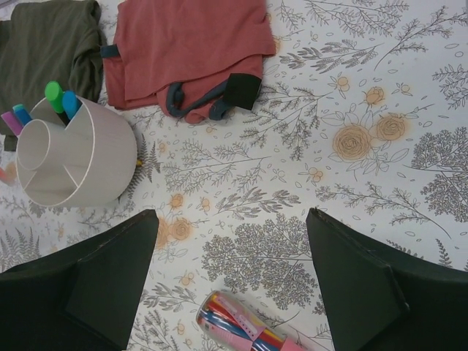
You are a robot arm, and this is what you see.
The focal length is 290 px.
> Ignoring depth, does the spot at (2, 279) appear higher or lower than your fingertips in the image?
lower
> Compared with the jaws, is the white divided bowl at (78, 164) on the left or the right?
left
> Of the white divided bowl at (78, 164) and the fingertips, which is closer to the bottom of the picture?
the fingertips
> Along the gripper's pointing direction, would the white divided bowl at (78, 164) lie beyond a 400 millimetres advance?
nope
